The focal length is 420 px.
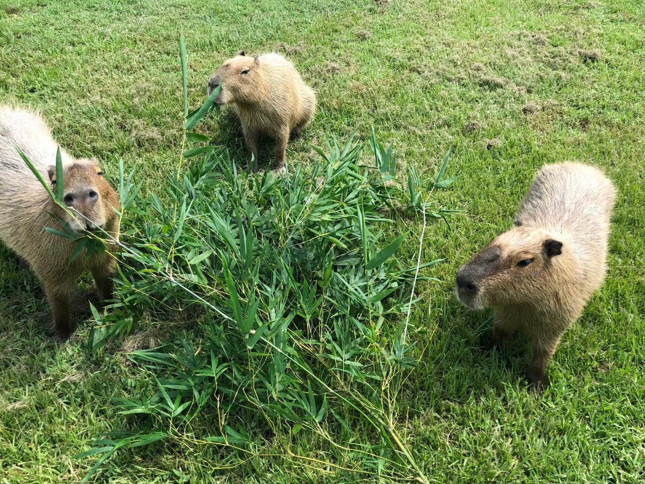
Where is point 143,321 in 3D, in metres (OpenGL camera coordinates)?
(-1.20, -0.53, -2.78)

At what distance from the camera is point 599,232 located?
2659 mm

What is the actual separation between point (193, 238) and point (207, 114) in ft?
8.14

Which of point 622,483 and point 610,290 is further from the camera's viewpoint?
point 610,290

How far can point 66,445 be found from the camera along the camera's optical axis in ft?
7.27

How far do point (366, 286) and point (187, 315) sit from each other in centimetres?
122

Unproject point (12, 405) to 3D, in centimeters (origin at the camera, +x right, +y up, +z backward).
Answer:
(-175, -92, -232)

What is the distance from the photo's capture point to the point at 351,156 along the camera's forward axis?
3392 mm

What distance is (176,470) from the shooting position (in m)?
2.13

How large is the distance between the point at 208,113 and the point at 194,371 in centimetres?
327

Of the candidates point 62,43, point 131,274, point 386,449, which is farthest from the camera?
point 62,43

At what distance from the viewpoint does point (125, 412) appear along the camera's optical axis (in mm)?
2108

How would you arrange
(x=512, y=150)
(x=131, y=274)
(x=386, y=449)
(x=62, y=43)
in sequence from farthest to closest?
(x=62, y=43), (x=512, y=150), (x=131, y=274), (x=386, y=449)

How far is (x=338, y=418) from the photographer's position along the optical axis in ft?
7.11

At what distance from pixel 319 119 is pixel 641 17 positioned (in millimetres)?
4930

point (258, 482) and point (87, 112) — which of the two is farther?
point (87, 112)

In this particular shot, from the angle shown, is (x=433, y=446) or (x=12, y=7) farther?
(x=12, y=7)

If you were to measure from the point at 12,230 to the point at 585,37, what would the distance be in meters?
6.73

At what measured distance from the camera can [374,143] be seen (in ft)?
10.9

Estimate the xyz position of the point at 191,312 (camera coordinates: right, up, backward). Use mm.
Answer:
(-896, -479, -2832)

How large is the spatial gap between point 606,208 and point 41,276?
12.3 ft

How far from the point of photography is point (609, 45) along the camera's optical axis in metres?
5.35

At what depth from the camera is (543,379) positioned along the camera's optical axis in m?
2.46
